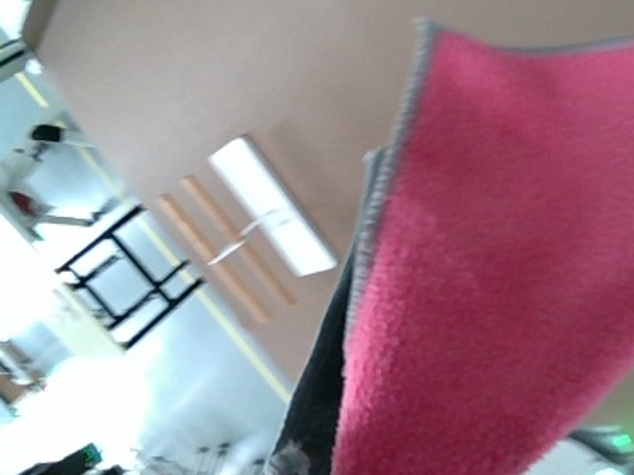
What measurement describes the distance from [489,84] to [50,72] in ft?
3.903

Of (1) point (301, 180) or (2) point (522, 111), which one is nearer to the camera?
(2) point (522, 111)

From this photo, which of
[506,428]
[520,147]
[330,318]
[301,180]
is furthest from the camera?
[301,180]

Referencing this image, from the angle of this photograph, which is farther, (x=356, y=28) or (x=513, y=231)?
(x=356, y=28)

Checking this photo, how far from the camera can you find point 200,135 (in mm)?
1041

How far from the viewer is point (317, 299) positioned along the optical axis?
110.7 cm

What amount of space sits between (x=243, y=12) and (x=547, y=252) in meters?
0.685

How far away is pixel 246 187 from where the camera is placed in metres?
1.018

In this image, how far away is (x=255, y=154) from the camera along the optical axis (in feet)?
3.150

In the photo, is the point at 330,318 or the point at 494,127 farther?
the point at 494,127

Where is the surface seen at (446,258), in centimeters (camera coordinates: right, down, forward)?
(3.7, 0.6, 18.8)

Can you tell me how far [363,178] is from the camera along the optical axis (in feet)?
2.784

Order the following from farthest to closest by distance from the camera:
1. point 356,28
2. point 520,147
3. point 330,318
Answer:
point 356,28
point 520,147
point 330,318

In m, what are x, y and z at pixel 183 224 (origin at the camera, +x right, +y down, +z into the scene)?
(-0.237, -0.022, 1.188)

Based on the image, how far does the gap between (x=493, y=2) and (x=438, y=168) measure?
435 millimetres

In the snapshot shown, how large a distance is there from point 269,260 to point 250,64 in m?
0.374

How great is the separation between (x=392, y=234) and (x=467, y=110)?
2.18 inches

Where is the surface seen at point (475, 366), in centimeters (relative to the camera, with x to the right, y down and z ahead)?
(4.2, 3.4, 17.4)

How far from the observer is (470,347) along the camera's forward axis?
17.6cm

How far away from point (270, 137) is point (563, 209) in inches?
29.44

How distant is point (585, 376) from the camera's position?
6.75 inches

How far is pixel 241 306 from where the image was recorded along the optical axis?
129.2 centimetres

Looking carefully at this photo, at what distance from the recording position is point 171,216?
4.006 feet
